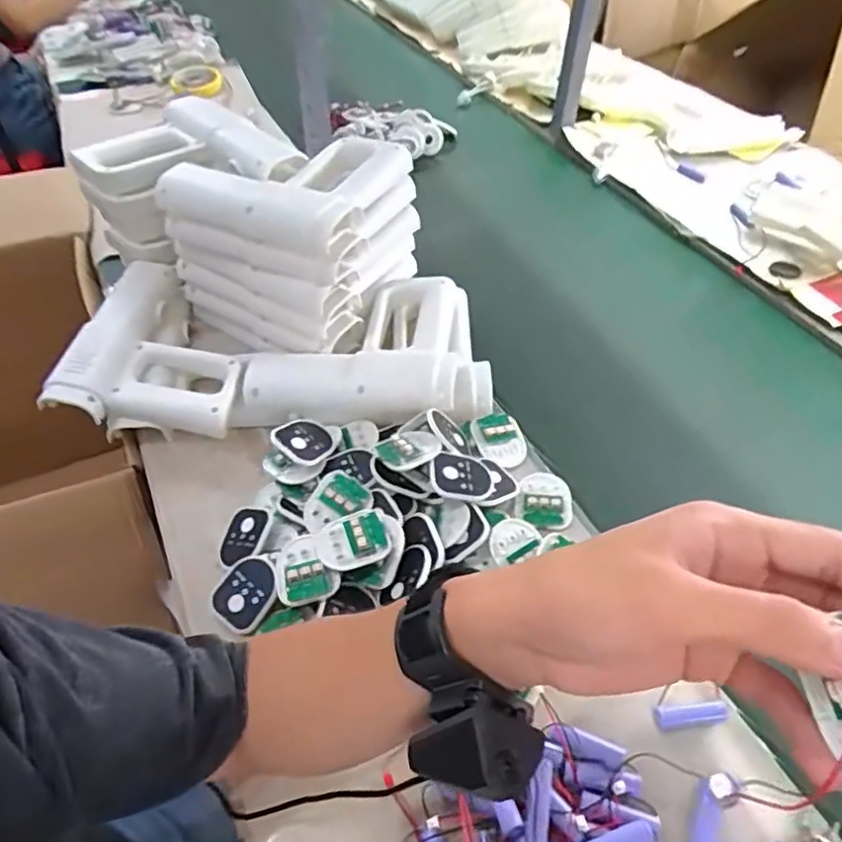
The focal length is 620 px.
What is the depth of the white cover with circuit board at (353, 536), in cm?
50.2
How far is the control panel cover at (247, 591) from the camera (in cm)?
50.4
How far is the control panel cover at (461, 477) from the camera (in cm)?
54.9
